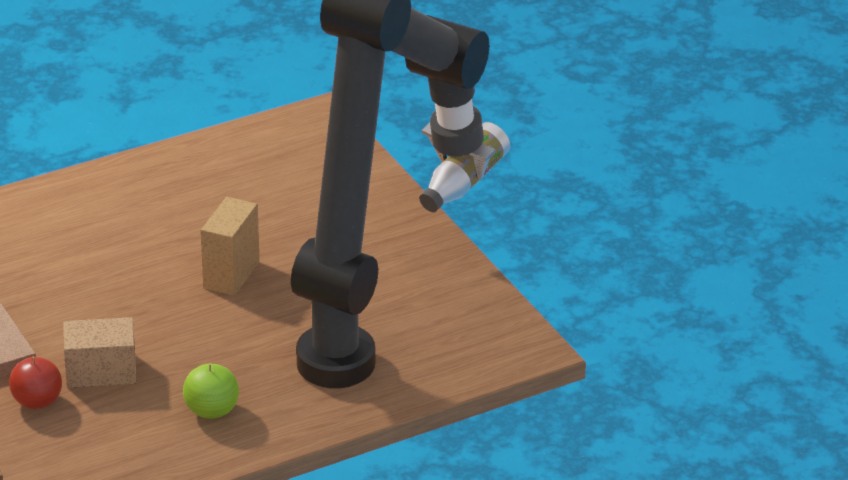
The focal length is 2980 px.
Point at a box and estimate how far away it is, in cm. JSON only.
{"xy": [230, 246], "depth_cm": 381.2}
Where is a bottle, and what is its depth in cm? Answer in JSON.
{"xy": [462, 171], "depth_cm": 388.7}
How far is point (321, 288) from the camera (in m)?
3.628
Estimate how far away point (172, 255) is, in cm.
392.9
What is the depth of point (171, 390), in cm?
369.9
